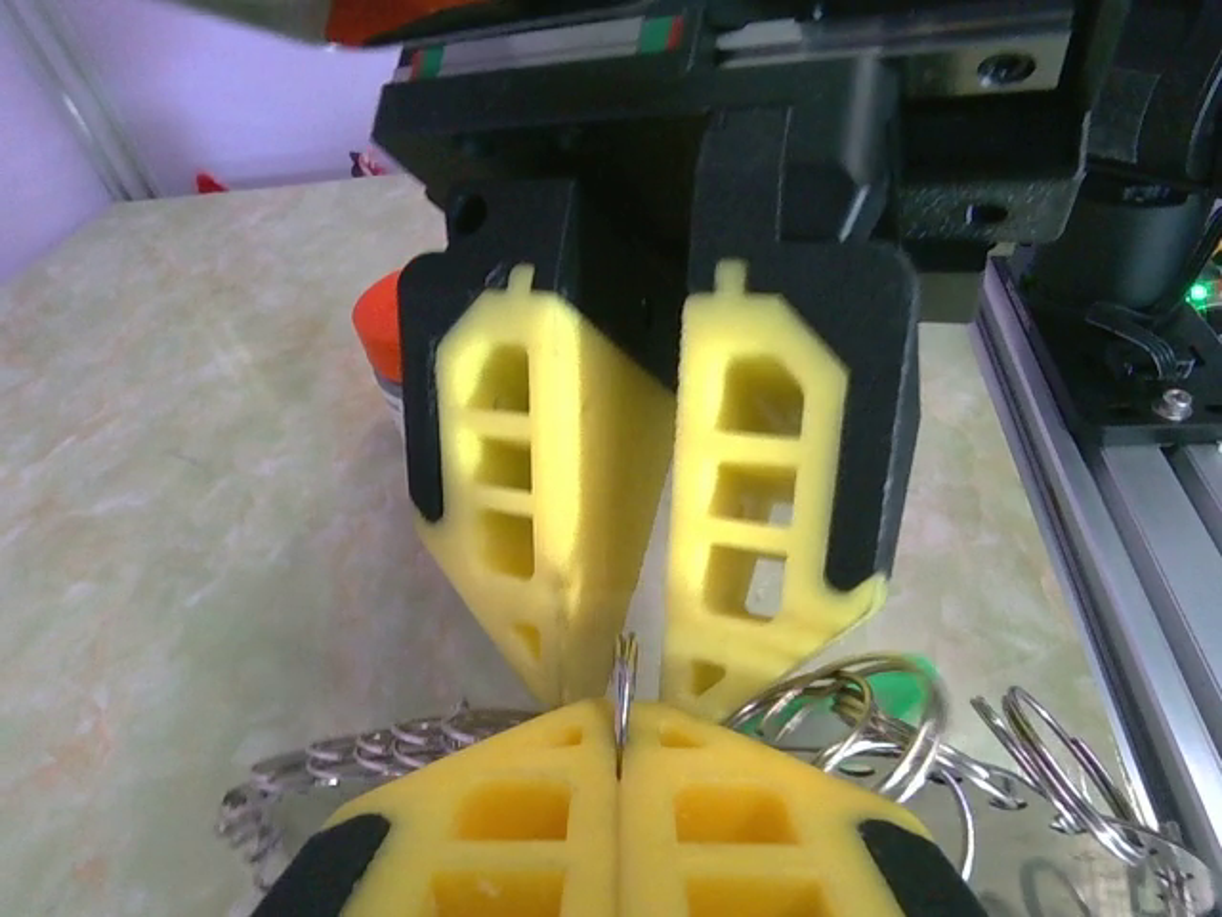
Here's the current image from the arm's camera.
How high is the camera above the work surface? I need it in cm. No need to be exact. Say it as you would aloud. Twenty-three centimetres
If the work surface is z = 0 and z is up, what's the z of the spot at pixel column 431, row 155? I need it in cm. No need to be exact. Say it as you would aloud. Nineteen centimetres
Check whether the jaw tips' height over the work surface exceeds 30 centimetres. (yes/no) No
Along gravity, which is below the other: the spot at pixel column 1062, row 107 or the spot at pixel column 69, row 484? The spot at pixel column 69, row 484
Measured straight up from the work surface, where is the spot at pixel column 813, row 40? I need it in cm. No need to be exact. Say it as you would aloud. Twenty centimetres
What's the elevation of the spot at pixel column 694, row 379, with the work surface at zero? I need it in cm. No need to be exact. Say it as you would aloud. Seventeen centimetres
